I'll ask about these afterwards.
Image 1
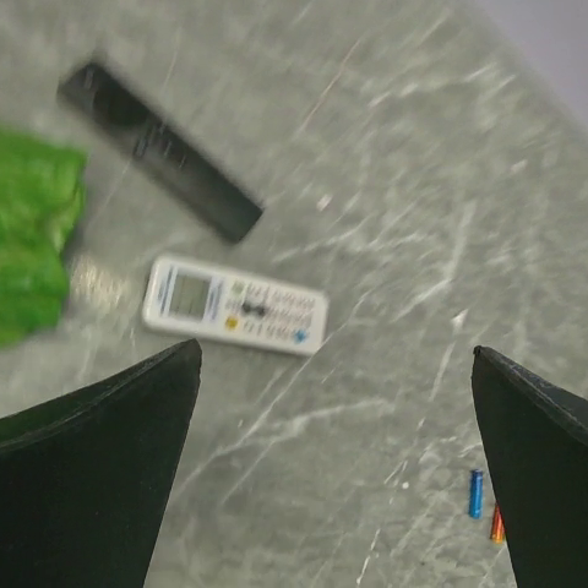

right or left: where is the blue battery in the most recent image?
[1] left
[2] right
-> [2] right
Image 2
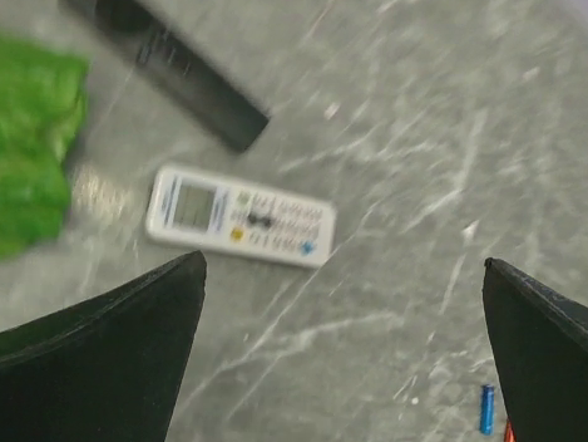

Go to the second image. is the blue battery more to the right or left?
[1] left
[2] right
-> [2] right
